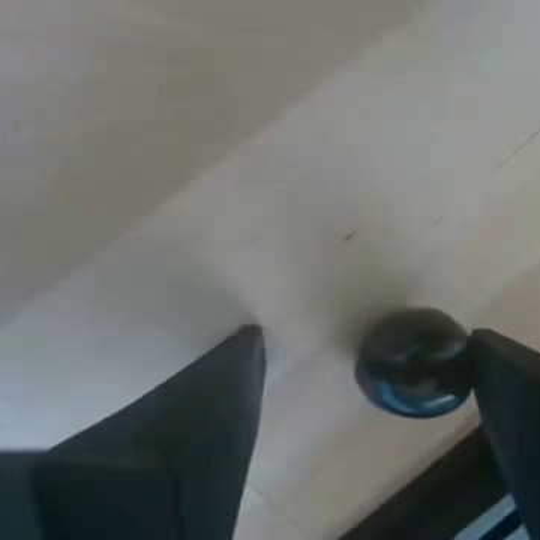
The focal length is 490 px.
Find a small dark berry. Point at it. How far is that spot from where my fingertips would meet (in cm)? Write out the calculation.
Where the fingertips would meet: pixel (355, 352), depth ≈ 10.9 cm
Small dark berry: pixel (413, 362), depth ≈ 9.1 cm
Forward = object depth − fingertip depth = 9.1 − 10.9 = -1.8 cm
Right of the fingertips ≈ 0.9 cm
Down from the fingertips ≈ -0.1 cm
Straight-line distance = √(forward² + right² + down²) = √((-1.8)² + 0.9² + (-0.1)²) = 2.0 cm
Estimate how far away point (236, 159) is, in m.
0.083
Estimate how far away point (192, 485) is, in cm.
6.9
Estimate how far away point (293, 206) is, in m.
0.088
